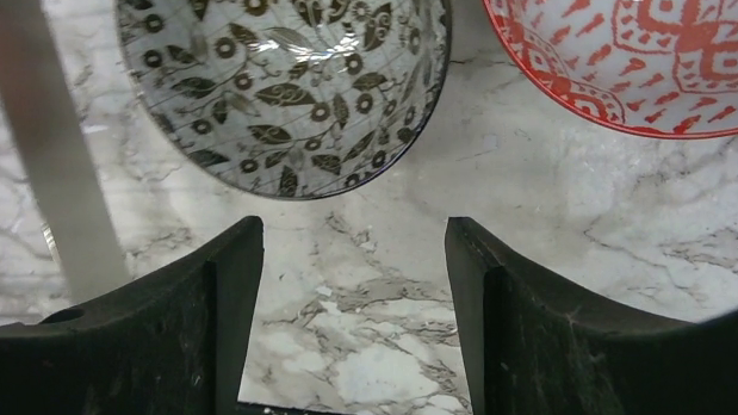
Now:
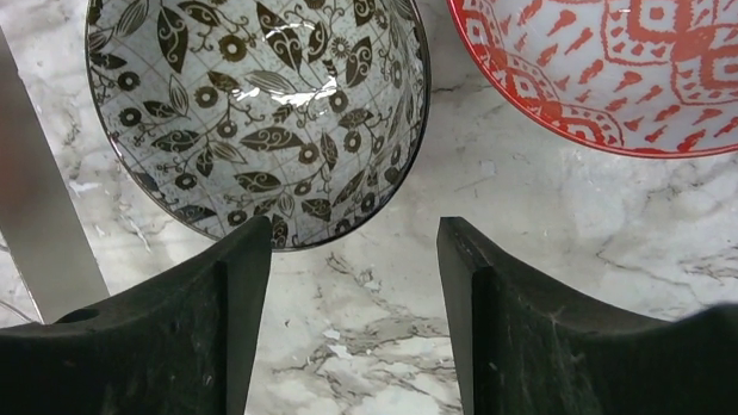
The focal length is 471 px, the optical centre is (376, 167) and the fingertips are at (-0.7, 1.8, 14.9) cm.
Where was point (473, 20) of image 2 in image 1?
out of view
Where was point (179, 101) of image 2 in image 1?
[199, 49]
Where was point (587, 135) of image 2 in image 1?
[592, 111]
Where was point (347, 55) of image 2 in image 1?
[367, 19]
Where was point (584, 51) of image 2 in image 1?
[595, 35]
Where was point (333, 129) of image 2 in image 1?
[346, 90]
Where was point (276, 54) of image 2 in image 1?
[297, 12]
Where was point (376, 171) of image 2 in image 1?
[387, 131]
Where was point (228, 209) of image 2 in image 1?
[240, 157]
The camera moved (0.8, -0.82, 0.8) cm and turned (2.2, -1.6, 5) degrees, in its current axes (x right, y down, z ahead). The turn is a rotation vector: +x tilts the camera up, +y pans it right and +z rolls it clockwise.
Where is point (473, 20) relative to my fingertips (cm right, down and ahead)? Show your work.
In image 1: out of view, so can't triangulate
Estimated depth ≈ 13.1 cm
Right of the camera = (x - centre x) × depth / focal length = (473 - 376) × 13.1 / 471 = 2.7 cm
Down from the camera = (y - centre y) × depth / focal length = (20 - 167) × 13.1 / 471 = -4.1 cm
From the fingertips = (right, down, depth) - fingertips = (2.7, -4.1, 13.1) - (-0.7, 1.8, 14.9) = (3.4, -5.9, -1.8) cm
If I closed now, would that point be between the fingertips? no
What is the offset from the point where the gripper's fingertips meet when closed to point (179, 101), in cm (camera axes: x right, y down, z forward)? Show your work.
In image 1: (199, 49)
Lens distortion: small
Without the rotation = (199, 49) rotated by (-2.2, 1.6, -5) degrees = (207, 84)
Disparity in x = 207 - 179 = 28 px
Pixels from centre = 207 - 376 = -169 px
Depth = (focal length × move right - pixels from centre × move ahead) / disparity = (471 × 0.8 - (-169) × 0.8) / 28 = (376.8 - (-135.2)) / 28 = 512 / 28 = 18.3 cm
Right of the camera = (x - centre x) × depth / focal length = (179 - 376) × 18.3 / 471 = -7.7 cm
Down from the camera = (y - centre y) × depth / focal length = (101 - 167) × 18.3 / 471 = -2.6 cm
From the fingertips = (right, down, depth) - fingertips = (-7.7, -2.6, 18.3) - (-0.7, 1.8, 14.9) = (-7.0, -4.4, 3.4) cm
If I closed now, would that point be between the fingertips? no
